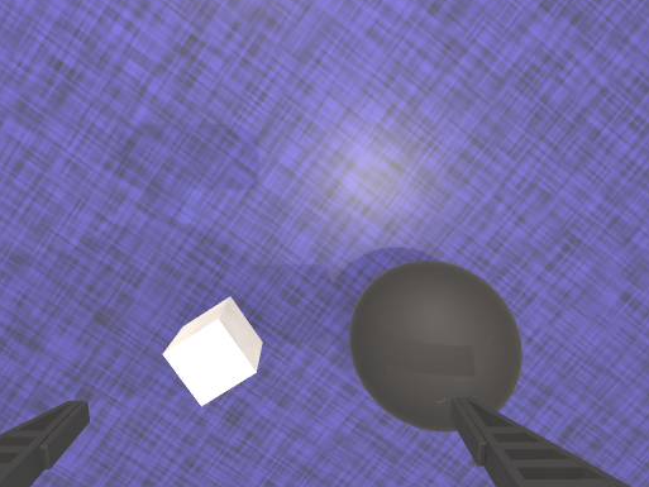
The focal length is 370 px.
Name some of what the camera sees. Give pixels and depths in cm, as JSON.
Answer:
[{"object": "ball", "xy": [434, 343], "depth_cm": 12.9}, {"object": "block", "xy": [215, 352], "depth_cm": 16.0}]

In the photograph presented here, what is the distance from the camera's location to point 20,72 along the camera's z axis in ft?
0.519

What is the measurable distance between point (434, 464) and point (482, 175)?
0.155 m

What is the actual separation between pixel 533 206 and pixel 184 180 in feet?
0.556

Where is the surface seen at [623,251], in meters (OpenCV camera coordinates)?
(0.148, 0.003, 0.196)

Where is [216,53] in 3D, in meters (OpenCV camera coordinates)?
(-0.049, -0.087, 0.163)

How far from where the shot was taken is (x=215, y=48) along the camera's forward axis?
6.41 inches

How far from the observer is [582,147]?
18.4 centimetres

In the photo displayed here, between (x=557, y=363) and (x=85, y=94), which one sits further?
(x=557, y=363)

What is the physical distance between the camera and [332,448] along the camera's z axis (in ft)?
0.674

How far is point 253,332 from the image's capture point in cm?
18.8

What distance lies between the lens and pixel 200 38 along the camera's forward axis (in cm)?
16.1

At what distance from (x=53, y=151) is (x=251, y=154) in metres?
0.092

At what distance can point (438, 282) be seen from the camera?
0.140 metres

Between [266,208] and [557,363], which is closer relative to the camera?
[266,208]

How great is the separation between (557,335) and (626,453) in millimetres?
80

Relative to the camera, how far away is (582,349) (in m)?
0.205
